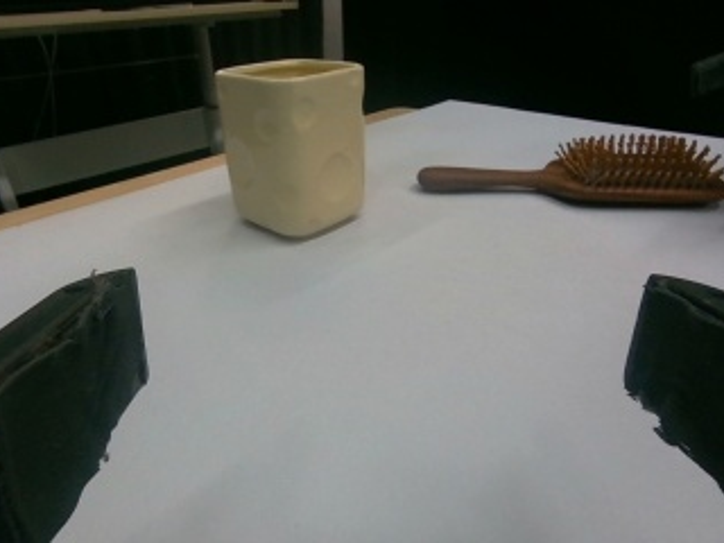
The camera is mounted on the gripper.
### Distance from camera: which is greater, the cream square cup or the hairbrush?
the hairbrush

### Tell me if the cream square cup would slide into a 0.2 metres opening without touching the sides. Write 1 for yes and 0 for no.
1

